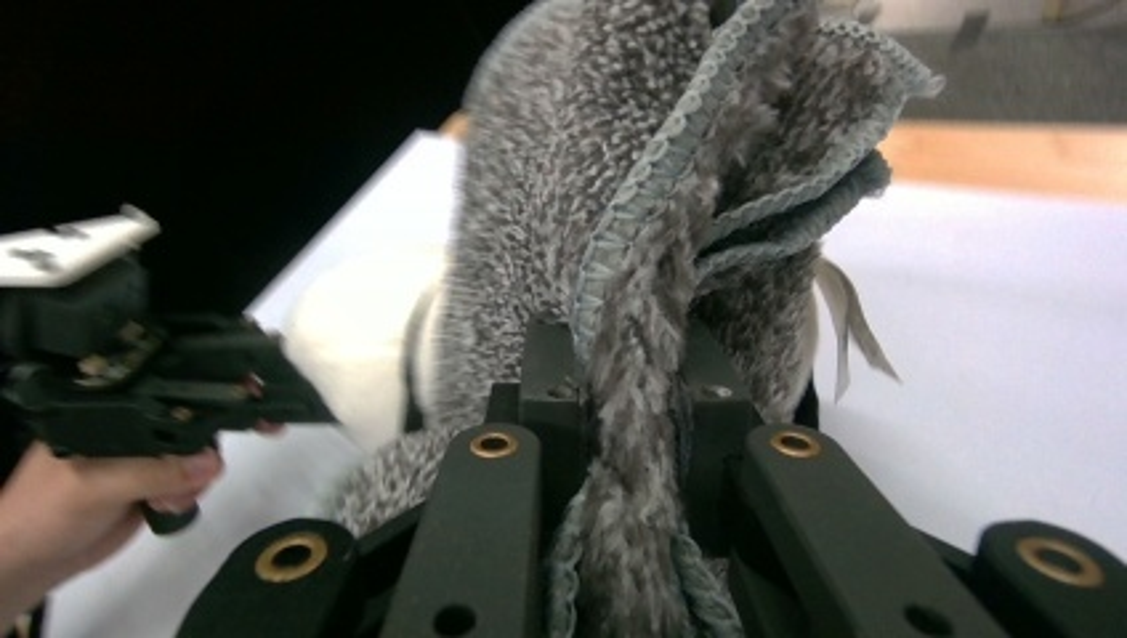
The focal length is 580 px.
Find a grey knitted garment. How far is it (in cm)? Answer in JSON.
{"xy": [679, 126], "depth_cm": 8.3}
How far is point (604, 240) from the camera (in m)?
0.08
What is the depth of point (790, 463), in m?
0.07
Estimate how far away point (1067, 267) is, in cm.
24.1
